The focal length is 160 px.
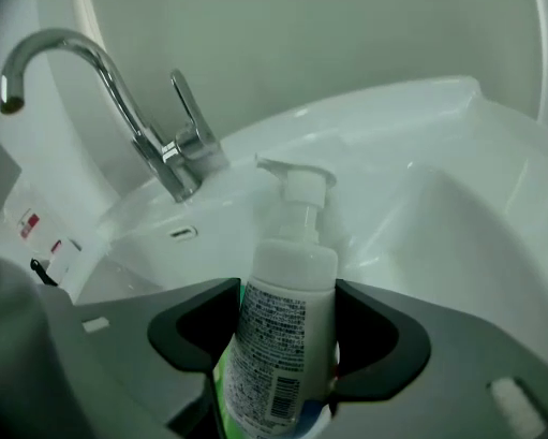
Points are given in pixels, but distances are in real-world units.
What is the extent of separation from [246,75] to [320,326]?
0.386 metres

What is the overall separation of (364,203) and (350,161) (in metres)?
0.045

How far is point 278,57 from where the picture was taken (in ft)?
0.725

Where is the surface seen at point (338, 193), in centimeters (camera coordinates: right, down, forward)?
(6.3, -2.5, 15.0)

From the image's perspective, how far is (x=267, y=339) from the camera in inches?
2.73

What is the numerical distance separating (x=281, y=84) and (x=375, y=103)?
197mm

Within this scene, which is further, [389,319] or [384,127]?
[384,127]

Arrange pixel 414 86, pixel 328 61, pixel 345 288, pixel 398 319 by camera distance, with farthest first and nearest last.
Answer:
pixel 328 61
pixel 414 86
pixel 345 288
pixel 398 319

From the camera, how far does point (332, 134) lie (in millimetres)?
174

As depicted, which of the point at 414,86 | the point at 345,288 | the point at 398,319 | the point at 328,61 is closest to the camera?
the point at 398,319

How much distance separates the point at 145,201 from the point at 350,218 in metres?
0.360

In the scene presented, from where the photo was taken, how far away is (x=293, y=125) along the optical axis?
188 millimetres

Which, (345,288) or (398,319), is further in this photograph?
(345,288)

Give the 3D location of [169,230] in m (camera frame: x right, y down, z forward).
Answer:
(-0.141, 0.016, 0.203)

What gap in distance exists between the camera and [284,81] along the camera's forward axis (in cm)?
25.2

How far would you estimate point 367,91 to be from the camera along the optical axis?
6.08 inches

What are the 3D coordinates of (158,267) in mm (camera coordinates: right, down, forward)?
(-208, 90, 259)

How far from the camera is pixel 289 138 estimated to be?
193 millimetres

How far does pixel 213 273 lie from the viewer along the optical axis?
0.771 ft

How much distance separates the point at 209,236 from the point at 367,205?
0.607ft

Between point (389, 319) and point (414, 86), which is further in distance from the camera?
point (414, 86)

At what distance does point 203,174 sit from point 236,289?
19.7cm

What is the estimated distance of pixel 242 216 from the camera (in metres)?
0.177
